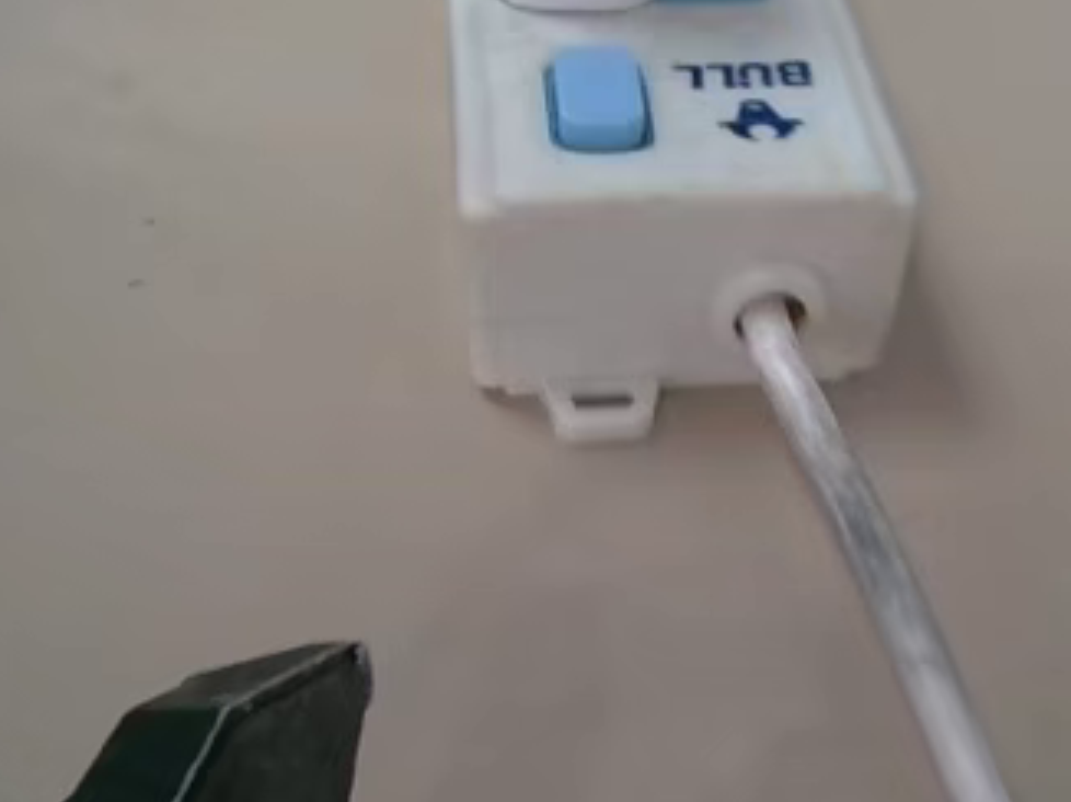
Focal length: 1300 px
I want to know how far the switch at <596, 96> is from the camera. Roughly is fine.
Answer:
It's 17 centimeters away.
